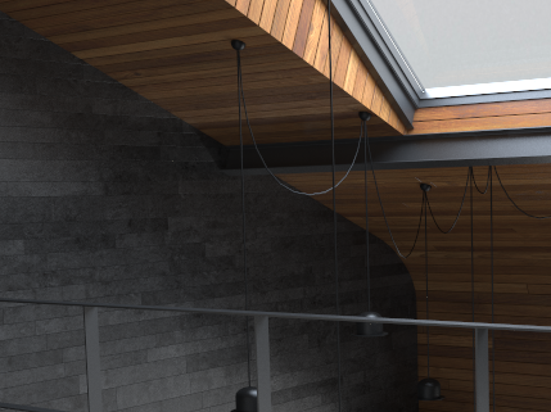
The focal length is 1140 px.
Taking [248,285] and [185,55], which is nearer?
[185,55]

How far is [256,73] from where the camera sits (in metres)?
6.19

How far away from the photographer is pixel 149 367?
689 cm

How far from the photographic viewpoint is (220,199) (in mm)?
7394

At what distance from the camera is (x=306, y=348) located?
8036 millimetres

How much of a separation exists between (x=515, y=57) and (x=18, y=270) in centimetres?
287

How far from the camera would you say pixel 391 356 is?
8.85m

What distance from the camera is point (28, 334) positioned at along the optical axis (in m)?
6.22

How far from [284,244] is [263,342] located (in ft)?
12.2

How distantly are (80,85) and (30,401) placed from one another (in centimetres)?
177

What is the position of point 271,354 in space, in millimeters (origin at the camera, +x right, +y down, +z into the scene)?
(-27, 1016, 7746)

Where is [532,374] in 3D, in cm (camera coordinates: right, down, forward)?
(195, 127, 846)

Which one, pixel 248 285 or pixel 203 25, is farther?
pixel 248 285

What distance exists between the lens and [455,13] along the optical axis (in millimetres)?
5983

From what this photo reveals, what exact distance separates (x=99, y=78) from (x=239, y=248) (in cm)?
152

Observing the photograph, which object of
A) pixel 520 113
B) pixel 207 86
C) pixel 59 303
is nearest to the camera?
pixel 59 303

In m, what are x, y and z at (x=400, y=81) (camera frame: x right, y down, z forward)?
(0.70, -0.70, 6.45)

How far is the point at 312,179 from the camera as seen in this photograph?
770cm

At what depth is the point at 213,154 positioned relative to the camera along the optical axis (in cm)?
736

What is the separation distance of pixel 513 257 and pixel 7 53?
12.9ft

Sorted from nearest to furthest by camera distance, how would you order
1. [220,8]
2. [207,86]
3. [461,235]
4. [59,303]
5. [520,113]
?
[59,303] < [220,8] < [520,113] < [207,86] < [461,235]

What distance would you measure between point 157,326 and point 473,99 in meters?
2.32

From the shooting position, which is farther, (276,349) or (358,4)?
(276,349)
